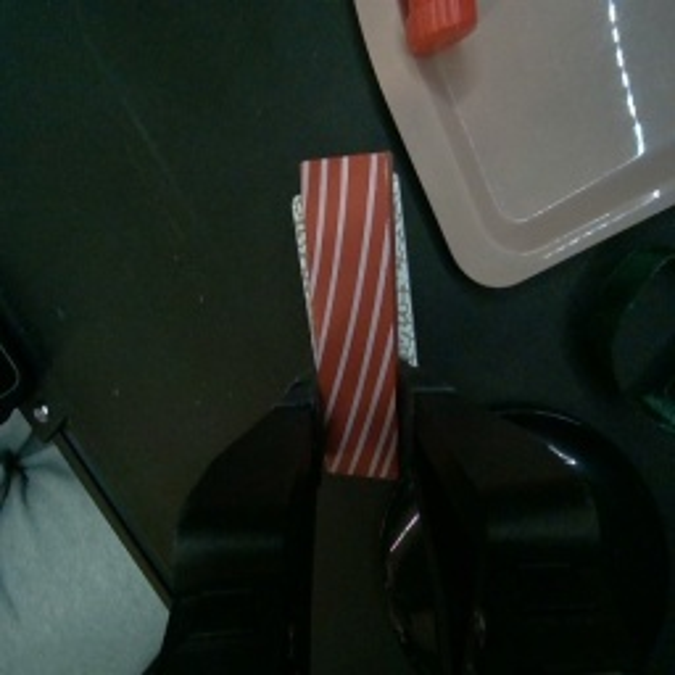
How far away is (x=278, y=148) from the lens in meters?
0.167

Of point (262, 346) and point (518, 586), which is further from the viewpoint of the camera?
point (262, 346)

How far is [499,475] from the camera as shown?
0.257 ft

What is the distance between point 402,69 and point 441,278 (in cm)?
5.9

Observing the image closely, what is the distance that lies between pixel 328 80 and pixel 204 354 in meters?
0.104

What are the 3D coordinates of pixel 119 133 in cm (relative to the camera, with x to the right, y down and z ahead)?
(-9.5, -6.8, 18.0)

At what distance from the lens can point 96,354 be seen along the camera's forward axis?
0.204 meters

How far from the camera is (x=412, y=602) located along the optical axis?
182 millimetres

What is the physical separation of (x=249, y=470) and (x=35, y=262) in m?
0.181

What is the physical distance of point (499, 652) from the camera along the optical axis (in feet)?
0.231

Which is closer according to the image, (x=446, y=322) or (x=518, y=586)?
(x=518, y=586)

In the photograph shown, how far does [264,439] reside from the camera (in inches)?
3.86

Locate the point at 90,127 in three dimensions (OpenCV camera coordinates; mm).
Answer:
(-110, -70, 183)

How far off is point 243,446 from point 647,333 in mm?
149

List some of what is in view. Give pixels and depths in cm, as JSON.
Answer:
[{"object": "striped salmon", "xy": [352, 307], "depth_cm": 11.8}]

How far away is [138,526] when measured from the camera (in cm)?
22.4

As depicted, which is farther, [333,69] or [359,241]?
[333,69]

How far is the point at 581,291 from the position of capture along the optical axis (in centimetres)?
15.4
